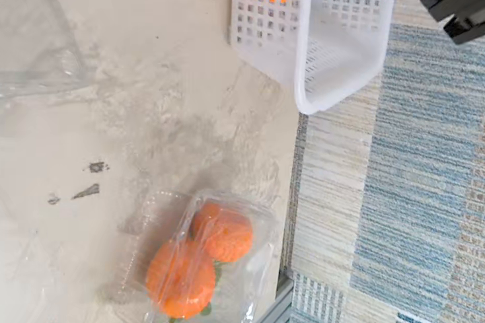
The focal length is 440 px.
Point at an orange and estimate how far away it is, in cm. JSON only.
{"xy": [183, 271], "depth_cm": 37.9}
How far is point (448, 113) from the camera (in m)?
0.613
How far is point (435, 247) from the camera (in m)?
0.651
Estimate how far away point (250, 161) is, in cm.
54.9
